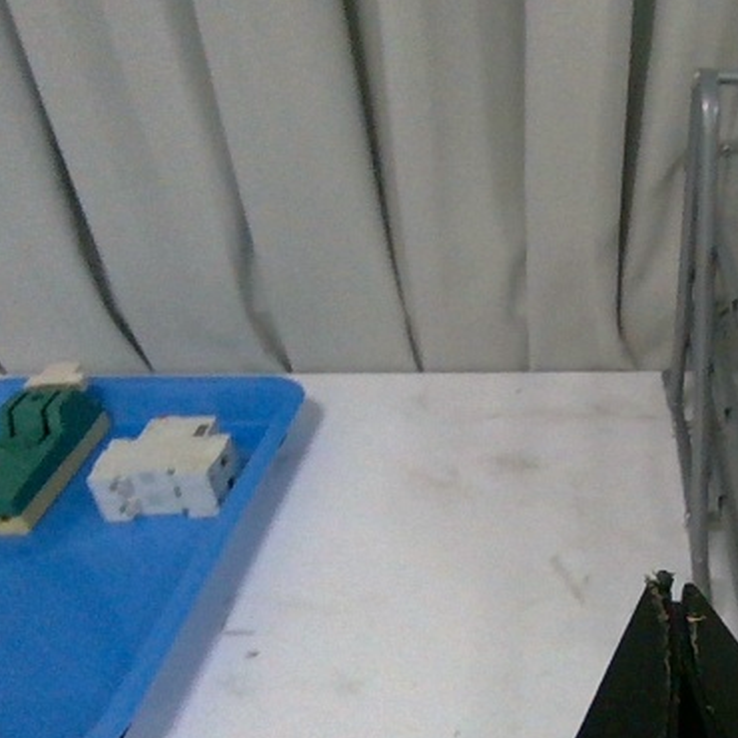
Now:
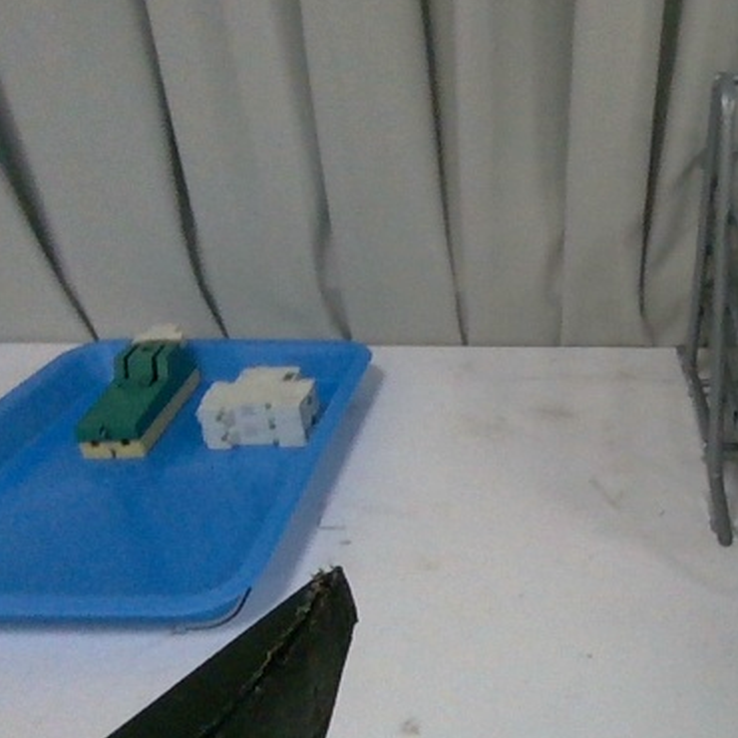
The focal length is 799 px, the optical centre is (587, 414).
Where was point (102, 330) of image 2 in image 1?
[5, 355]
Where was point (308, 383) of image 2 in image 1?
[222, 440]
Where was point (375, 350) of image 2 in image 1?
[314, 382]
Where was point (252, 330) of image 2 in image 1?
[175, 357]
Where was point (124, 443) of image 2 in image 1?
[3, 519]
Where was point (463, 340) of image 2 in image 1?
[418, 365]
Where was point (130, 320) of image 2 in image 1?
[36, 344]
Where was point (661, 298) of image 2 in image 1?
[642, 320]
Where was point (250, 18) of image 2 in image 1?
[128, 1]
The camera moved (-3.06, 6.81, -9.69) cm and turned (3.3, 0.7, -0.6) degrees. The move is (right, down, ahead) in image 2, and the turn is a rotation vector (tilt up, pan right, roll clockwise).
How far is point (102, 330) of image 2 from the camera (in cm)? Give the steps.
In image 1: (5, 355)
Lens distortion: too large to triangulate
Estimated depth ≈ 73.1 cm
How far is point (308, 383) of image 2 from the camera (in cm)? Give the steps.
In image 1: (222, 440)
Lens distortion: small
With the camera's turn undone = (222, 440) rotated by (-3.3, -0.7, 0.6) degrees = (208, 483)
Parallax in x = 208 - 308 = -100 px
Pixels from centre = 208 - 587 = -379 px
Depth = (focal length × move right - pixels from centre × move ahead) / parallax = (799 × (-3.06) - (-379) × (-9.69)) / (-100) = (-2444.94 - 3672.51) / (-100) = -6117.45 / (-100) = 61.2 cm
